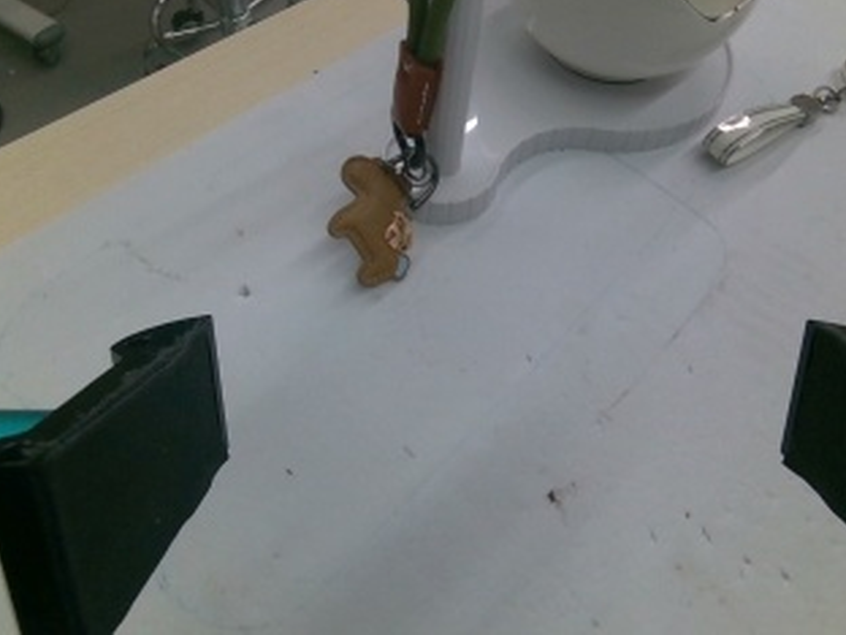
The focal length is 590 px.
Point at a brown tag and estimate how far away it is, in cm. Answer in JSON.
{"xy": [418, 77], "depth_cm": 22.5}
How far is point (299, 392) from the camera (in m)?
0.239
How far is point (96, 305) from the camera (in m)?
0.252
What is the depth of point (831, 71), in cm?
37.5
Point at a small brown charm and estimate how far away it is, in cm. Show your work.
Pixel: (370, 221)
Opposite edges: (370, 158), (370, 286)
Size in pixels = 286 − 158 = 128 px
True size ≈ 5.7 cm
Distance = focal length × true size ÷ size in pixels = 590 × 5.7 ÷ 128 = 26.3 cm
